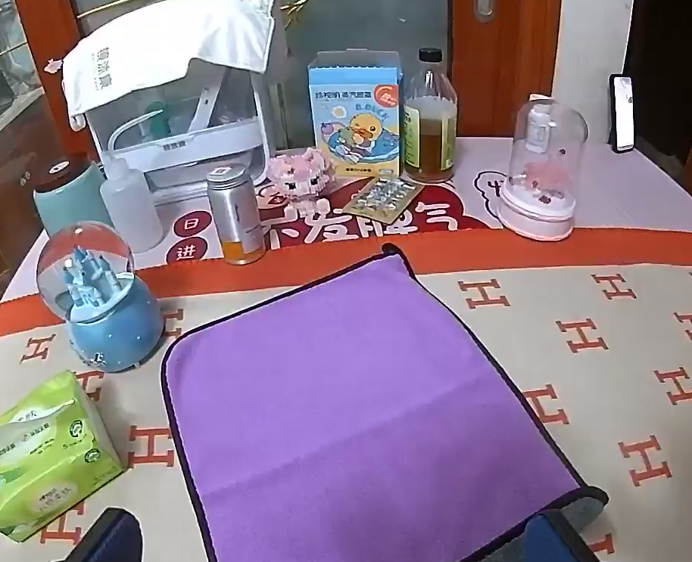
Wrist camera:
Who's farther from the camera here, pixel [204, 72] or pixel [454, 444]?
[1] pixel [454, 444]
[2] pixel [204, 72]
[2]
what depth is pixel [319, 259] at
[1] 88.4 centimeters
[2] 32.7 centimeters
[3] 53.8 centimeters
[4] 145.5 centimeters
[3]
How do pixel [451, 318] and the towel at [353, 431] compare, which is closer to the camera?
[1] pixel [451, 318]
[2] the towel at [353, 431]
[2]
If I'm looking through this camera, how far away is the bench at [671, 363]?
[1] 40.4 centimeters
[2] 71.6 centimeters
[1]
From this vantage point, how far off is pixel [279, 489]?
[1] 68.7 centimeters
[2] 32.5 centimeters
[2]
